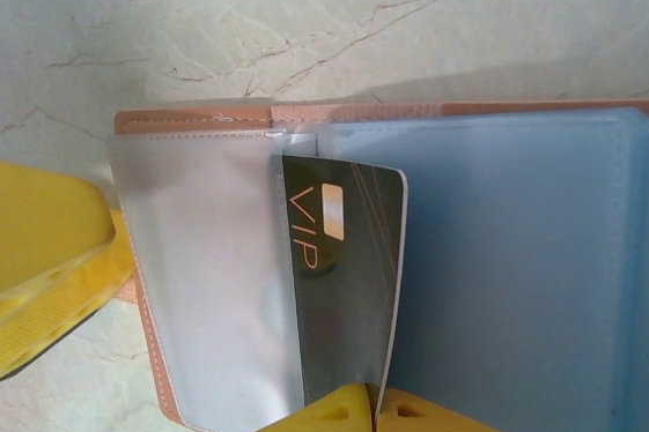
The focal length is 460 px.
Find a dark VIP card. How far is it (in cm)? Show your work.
Pixel: (345, 205)
Edge pixels: (343, 162), (363, 381)
Size in pixels = √((363 - 343)² + (381 - 162)²) = 220 px
Real size ≈ 4.5 cm
Distance from the camera = focal length × real size / size in pixels = 460 × 4.5 / 220 = 9.4 cm
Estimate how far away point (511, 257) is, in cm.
8.6
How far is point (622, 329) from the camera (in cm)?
8.0
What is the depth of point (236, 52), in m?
0.110
